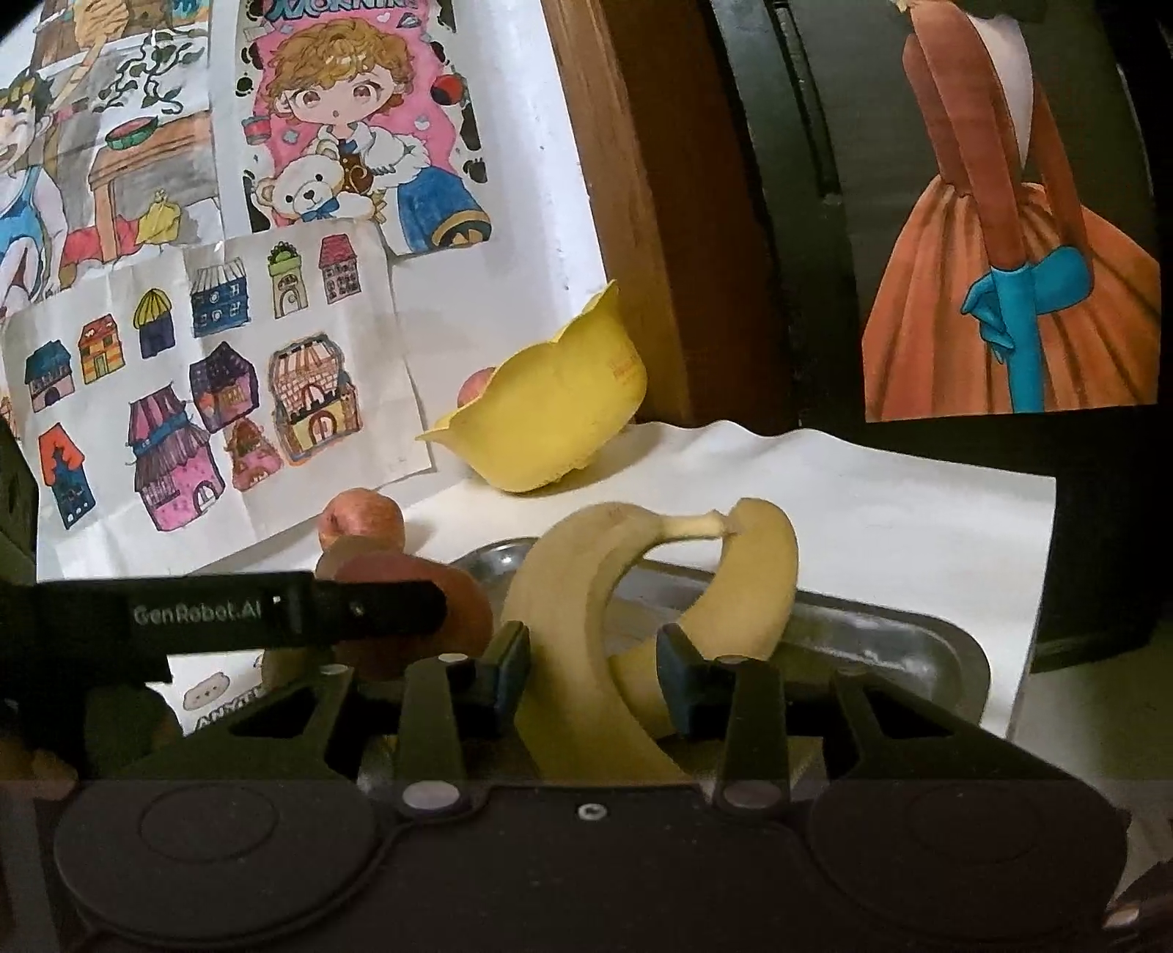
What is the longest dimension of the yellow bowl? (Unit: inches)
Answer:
It comes to about 6.4 inches.
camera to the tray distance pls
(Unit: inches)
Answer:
The camera is 7.0 inches from the tray.
